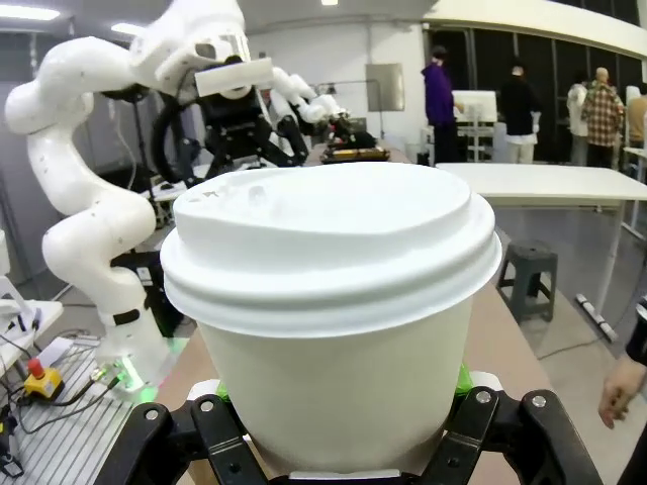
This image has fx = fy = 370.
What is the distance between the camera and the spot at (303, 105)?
~2.15 meters
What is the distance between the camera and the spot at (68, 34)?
~2.77 meters
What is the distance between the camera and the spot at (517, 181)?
~1.50 meters
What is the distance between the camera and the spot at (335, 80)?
~5.83 meters
